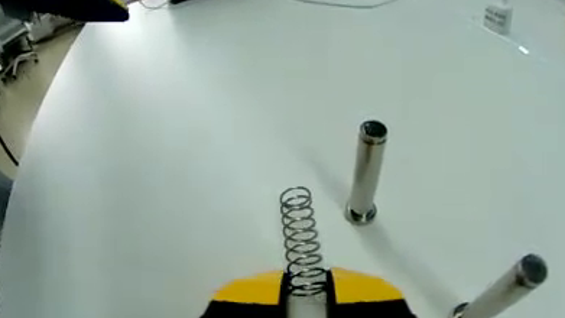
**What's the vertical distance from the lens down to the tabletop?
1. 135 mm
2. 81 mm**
1

